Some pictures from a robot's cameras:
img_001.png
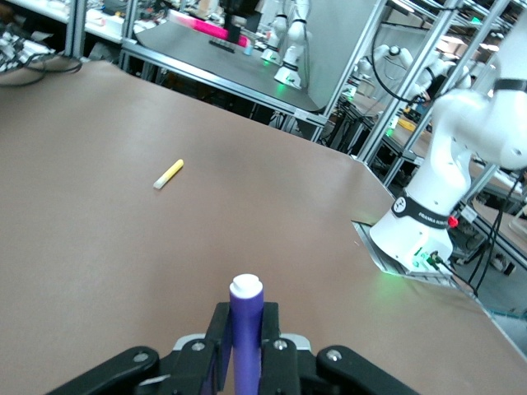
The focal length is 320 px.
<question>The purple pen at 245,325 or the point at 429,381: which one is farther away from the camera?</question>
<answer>point at 429,381</answer>
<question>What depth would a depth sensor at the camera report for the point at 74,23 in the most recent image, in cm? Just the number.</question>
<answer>103.3</answer>
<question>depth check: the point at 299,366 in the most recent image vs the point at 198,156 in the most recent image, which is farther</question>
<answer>point at 198,156 in the most recent image</answer>
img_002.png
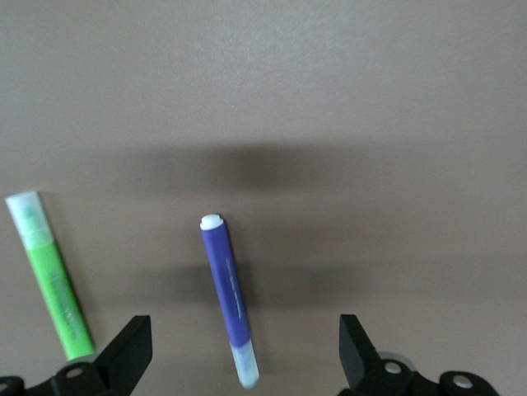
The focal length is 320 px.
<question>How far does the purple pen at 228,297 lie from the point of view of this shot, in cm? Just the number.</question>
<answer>21.9</answer>
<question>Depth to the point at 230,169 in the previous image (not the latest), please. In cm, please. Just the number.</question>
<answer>85.2</answer>
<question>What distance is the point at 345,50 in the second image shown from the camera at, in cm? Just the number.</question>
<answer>17.8</answer>
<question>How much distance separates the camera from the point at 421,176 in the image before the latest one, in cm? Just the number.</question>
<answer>76.2</answer>
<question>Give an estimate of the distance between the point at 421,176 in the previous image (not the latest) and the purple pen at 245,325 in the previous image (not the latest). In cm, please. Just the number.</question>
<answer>73.4</answer>
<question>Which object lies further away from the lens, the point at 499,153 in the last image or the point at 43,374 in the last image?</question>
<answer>point at 43,374 in the last image</answer>
